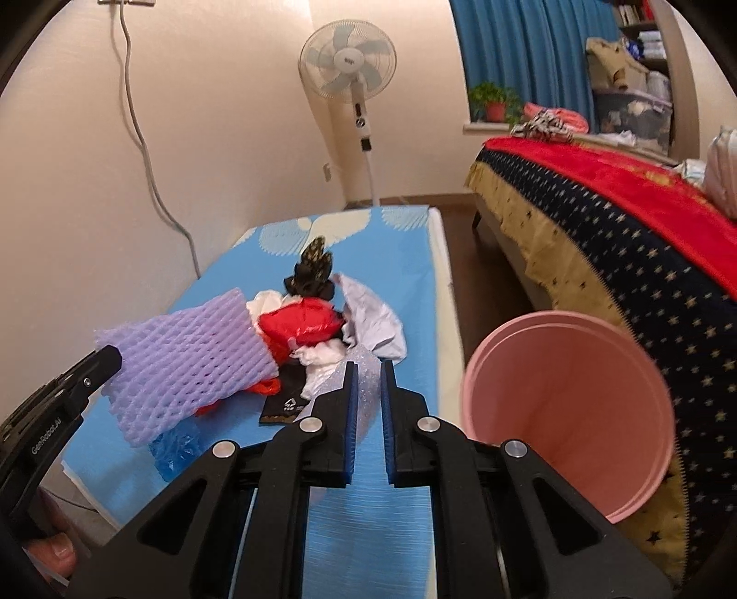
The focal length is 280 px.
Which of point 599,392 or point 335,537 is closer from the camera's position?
point 335,537

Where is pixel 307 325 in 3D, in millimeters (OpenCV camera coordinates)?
(-57, 22, 264)

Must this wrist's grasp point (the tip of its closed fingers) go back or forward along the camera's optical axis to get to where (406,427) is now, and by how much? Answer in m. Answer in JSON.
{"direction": "back", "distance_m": 0.049}

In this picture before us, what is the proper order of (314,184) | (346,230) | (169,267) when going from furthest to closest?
(314,184) > (346,230) > (169,267)

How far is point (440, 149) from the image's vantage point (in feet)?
4.564

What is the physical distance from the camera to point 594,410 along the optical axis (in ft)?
0.869

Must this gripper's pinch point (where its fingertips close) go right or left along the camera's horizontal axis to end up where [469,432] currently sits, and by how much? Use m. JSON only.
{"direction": "right", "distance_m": 0.078}

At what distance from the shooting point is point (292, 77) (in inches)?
34.61

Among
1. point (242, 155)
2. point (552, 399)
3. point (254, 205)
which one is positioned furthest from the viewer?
point (254, 205)

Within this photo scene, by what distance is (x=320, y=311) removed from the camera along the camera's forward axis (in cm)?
28.4

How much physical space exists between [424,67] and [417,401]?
166.7 cm

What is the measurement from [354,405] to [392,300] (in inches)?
10.29

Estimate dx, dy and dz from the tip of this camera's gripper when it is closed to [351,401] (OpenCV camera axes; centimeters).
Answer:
(-0.7, -0.2, -3.5)

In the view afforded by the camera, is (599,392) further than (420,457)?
Yes

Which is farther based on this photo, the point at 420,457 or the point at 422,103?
the point at 422,103

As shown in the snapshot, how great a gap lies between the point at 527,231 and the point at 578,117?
1.459 meters

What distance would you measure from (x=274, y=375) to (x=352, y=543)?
153 mm

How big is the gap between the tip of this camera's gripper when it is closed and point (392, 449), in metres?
0.056

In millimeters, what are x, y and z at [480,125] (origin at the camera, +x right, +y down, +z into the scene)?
(631, -1001, 1276)

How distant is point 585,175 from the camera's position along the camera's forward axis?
13.76 inches

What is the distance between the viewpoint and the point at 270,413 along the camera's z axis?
0.234m

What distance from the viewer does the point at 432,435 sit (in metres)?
0.073

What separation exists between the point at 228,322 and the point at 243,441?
10.8cm

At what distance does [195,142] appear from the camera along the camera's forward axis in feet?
1.488

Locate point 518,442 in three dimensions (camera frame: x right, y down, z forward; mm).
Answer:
(43, 40, 65)

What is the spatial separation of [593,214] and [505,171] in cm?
47.7

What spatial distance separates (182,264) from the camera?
0.465 metres
